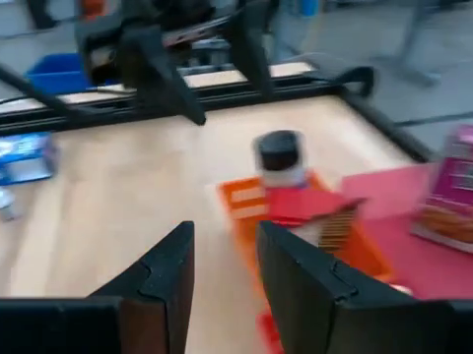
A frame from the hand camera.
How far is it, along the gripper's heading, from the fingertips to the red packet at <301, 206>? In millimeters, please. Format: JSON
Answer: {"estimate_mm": 160}
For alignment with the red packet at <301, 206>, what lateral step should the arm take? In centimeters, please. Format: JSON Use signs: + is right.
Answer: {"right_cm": 8.5}
